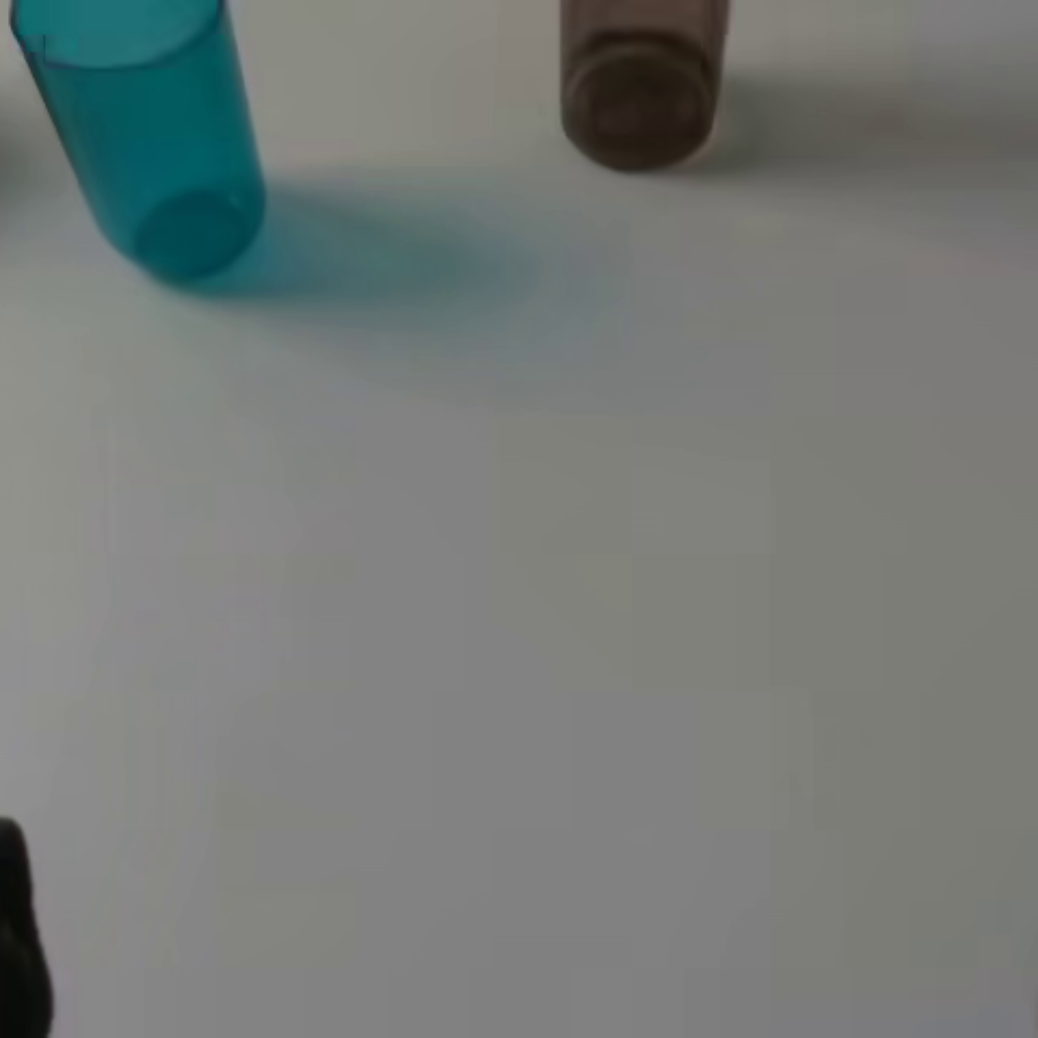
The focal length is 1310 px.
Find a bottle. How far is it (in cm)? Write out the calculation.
Pixel: (639, 59)
Edges: (563, 85), (719, 85)
Size in pixels = 719 - 563 = 156 px
Real size ~ 4.8 cm
Distance from the camera = focal length * real size / size in pixels = 1310 * 4.8 / 156 = 40.3 cm
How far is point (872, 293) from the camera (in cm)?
40.8
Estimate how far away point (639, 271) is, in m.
0.412
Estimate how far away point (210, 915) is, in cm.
31.1
